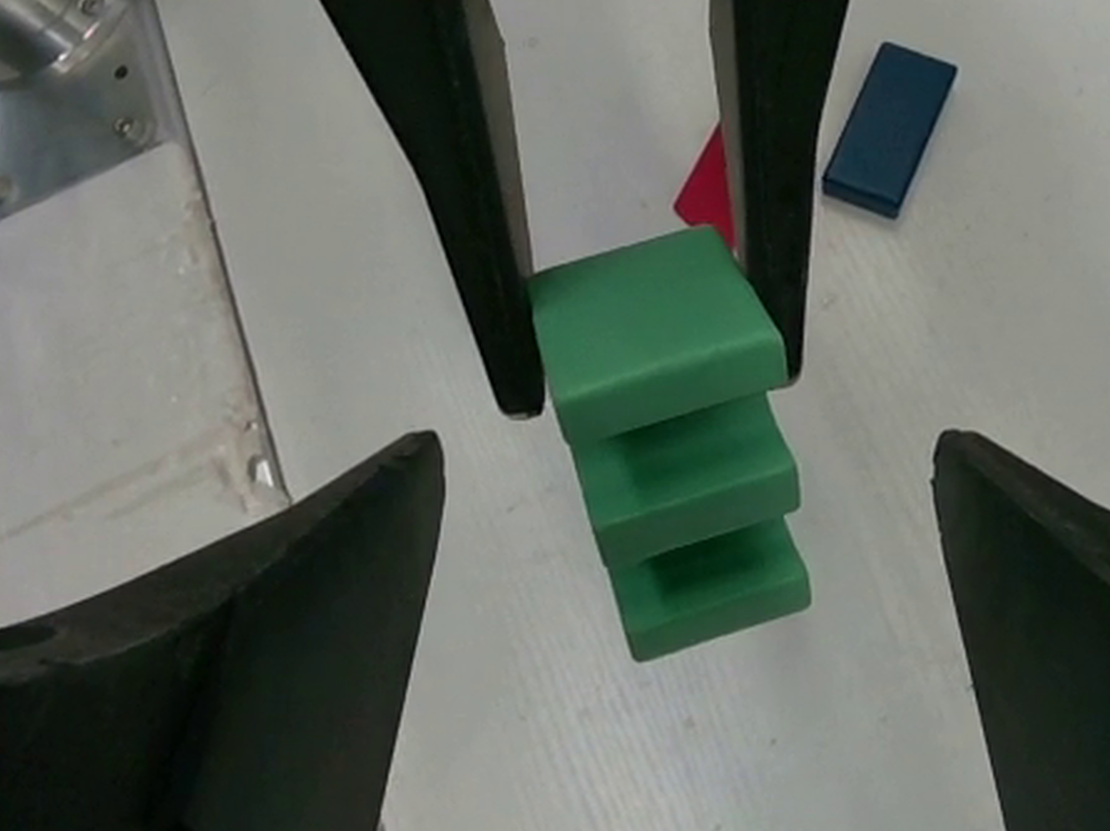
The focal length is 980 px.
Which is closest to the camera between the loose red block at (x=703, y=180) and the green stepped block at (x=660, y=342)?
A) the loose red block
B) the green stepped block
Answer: B)
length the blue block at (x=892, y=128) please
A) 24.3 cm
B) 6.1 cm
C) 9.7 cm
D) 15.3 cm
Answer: B)
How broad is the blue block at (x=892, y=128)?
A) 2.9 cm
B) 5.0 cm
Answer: A)
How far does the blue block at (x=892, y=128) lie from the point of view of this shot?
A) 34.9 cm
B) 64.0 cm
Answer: A)
